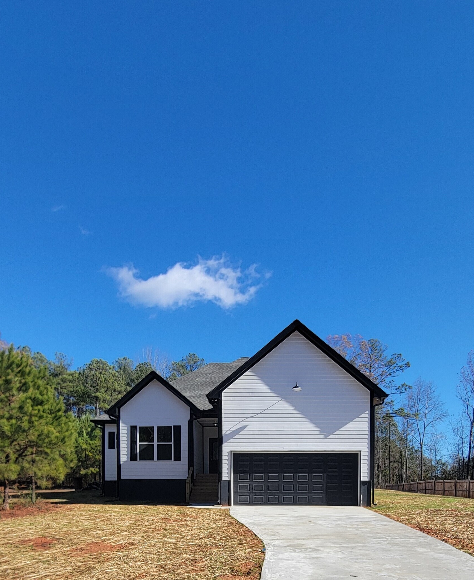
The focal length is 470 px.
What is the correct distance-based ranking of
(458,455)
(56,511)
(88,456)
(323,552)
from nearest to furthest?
(323,552), (56,511), (88,456), (458,455)

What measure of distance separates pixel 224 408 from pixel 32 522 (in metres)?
7.27

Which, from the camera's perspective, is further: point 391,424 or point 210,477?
point 391,424

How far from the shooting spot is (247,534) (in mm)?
10749

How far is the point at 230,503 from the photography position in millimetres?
17007

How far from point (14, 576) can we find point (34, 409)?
9102 millimetres

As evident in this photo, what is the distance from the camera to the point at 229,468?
17.3 meters

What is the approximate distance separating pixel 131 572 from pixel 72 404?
134ft

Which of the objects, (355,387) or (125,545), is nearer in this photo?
(125,545)

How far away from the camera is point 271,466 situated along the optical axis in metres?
17.3

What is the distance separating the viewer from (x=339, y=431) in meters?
17.4

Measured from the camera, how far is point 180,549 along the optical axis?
30.0ft

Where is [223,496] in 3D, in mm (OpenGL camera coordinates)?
(-491, -7603, -17023)

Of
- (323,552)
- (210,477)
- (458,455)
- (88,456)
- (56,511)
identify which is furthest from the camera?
(458,455)

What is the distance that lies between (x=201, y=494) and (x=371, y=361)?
23.5 meters

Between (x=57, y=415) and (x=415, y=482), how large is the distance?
22.8 meters

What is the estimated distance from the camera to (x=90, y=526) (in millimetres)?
12007

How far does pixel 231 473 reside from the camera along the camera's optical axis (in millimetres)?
17233

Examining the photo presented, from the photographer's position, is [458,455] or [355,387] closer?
[355,387]

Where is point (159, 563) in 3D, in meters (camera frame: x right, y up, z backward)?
(-1.34, -4.73, -7.97)

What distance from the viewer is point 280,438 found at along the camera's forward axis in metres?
17.3

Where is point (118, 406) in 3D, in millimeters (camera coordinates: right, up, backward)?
(-4932, -4865, -19264)

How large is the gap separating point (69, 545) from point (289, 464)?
9.59 m
